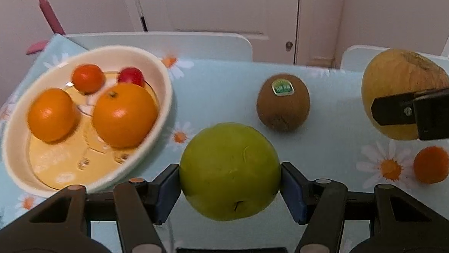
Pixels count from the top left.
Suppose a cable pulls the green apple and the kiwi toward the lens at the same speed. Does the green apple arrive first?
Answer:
yes
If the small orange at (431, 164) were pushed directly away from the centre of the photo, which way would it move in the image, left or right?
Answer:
right
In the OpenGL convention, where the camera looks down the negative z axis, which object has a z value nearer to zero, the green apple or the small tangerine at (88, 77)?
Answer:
the green apple
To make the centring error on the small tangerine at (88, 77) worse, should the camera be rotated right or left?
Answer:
right
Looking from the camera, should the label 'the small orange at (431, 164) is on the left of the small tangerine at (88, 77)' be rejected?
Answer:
yes
